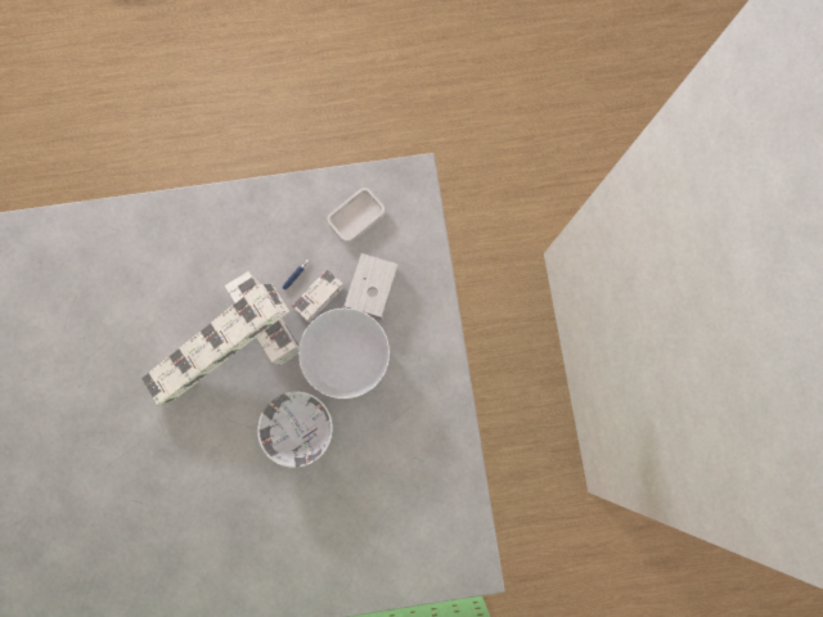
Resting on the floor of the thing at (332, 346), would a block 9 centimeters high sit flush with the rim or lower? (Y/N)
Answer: N
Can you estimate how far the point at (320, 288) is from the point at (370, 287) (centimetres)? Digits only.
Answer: 7
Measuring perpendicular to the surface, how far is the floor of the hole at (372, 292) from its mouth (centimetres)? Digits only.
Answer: 1
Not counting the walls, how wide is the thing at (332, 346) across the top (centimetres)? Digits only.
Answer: 12
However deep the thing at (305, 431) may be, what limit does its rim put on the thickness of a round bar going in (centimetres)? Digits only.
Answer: 9
